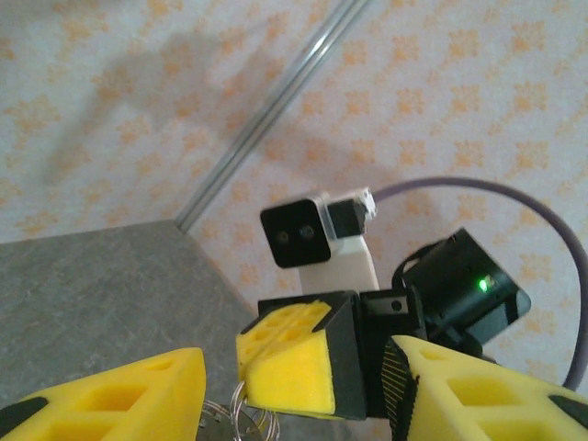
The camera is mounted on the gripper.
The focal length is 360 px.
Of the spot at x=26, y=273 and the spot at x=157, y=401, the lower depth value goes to the spot at x=157, y=401.
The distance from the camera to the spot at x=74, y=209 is 57.5 centimetres.
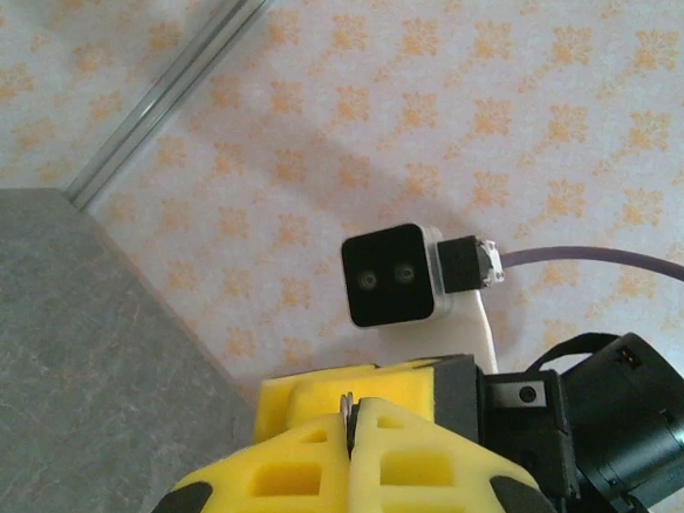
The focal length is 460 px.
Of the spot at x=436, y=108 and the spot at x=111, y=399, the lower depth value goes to the spot at x=111, y=399.
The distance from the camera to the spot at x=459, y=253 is 19.2 centimetres.
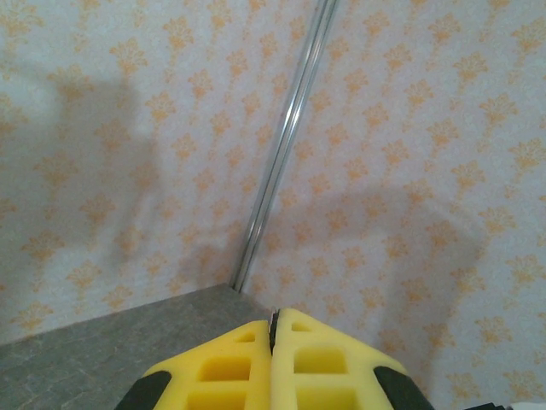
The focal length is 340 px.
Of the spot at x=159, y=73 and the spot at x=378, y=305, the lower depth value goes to the spot at x=159, y=73.
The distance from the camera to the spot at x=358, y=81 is 74.2 centimetres.
